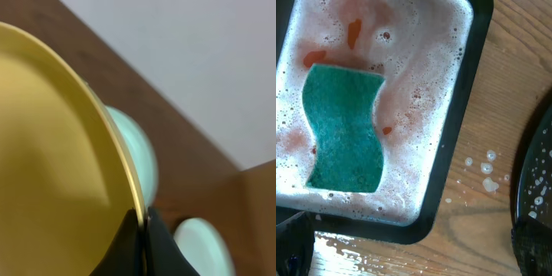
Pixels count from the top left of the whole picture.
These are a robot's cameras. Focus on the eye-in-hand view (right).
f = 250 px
From the hand's current position, the green sponge at <344, 130> is to the left.
Measured from the camera, the green sponge at <344, 130> is 22.4 cm away.
